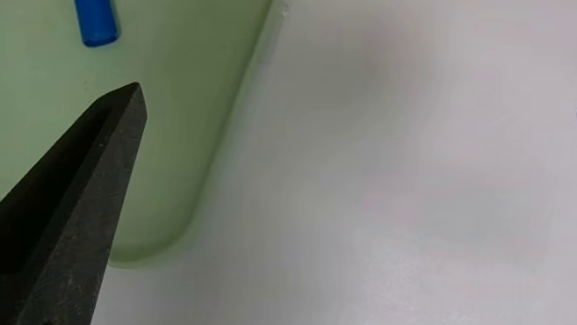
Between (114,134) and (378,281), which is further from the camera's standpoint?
(378,281)

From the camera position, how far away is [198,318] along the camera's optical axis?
0.264 m

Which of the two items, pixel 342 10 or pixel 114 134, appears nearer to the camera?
pixel 114 134

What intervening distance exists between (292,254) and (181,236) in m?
0.051

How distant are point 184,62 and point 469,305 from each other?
0.172 meters

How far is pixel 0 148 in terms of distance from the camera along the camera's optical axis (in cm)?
26.8

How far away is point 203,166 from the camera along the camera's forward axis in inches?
10.46

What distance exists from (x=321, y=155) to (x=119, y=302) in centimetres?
11.4

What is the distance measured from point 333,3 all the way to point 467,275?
0.141 metres

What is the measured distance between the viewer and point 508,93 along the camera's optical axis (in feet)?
0.866

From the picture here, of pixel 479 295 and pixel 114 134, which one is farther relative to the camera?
pixel 479 295

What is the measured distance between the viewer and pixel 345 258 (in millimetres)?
263

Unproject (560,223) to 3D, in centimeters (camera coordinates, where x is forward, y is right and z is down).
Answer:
(26.1, 12.6, 2.8)

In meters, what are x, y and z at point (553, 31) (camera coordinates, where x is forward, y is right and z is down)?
(0.264, 0.127, -0.063)

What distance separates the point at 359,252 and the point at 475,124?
0.081 meters

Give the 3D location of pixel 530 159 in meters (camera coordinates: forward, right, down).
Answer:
(0.262, 0.114, -0.002)

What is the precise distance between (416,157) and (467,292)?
6.6 centimetres

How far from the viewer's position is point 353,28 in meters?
0.267

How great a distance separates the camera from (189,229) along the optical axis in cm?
26.6

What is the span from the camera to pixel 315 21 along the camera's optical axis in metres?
0.268

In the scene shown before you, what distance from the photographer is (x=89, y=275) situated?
0.092 m
